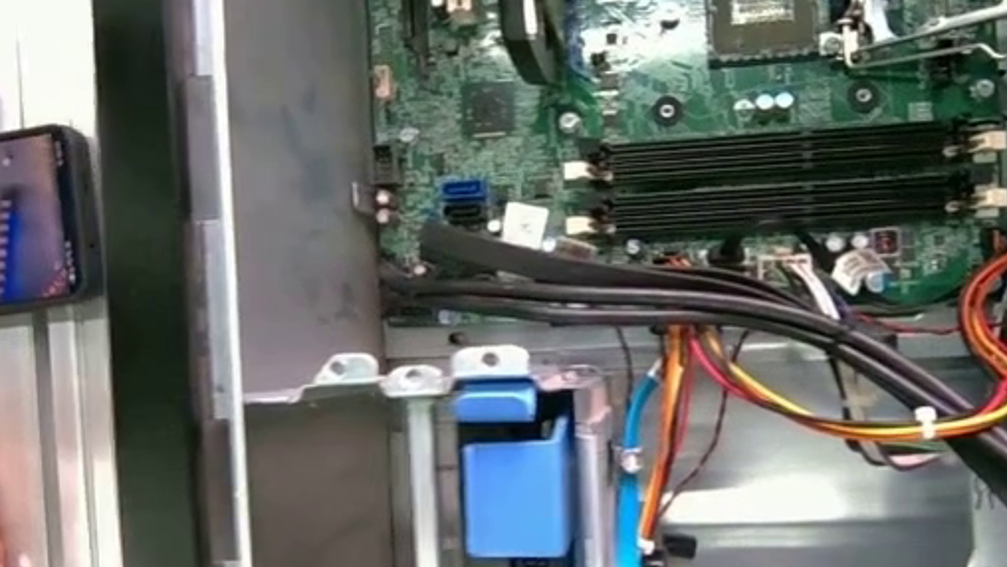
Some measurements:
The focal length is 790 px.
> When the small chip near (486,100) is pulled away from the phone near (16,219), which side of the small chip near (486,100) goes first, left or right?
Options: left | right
right
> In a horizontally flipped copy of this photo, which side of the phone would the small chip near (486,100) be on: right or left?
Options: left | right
left
